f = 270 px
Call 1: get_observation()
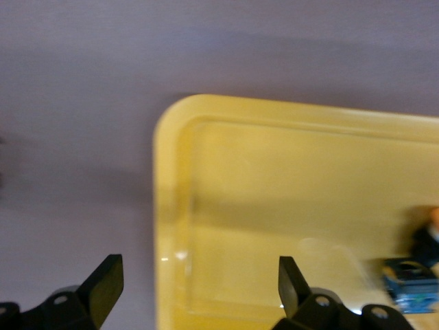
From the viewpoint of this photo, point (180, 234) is 0.236 m away.
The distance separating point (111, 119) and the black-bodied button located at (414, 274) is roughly 0.290 m.
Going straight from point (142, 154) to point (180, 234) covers 0.077 m.
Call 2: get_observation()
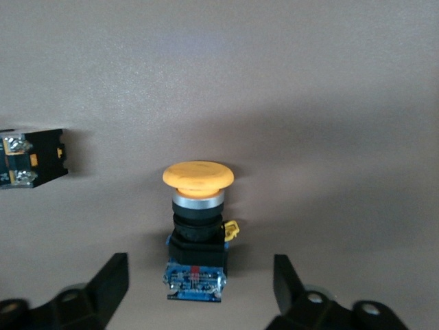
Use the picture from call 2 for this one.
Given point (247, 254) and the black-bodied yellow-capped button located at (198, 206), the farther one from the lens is point (247, 254).
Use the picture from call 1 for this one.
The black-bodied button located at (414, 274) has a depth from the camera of 0.231 m.
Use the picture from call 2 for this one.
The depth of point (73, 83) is 0.157 m.
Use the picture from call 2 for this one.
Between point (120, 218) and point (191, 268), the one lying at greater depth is point (120, 218).
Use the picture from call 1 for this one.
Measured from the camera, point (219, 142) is 0.214 m away.
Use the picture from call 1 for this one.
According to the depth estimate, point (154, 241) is 0.257 m from the camera.
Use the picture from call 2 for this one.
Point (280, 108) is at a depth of 0.156 m.
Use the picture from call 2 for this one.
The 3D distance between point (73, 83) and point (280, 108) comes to 0.123 m.
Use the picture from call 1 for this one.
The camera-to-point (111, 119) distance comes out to 0.213 m.
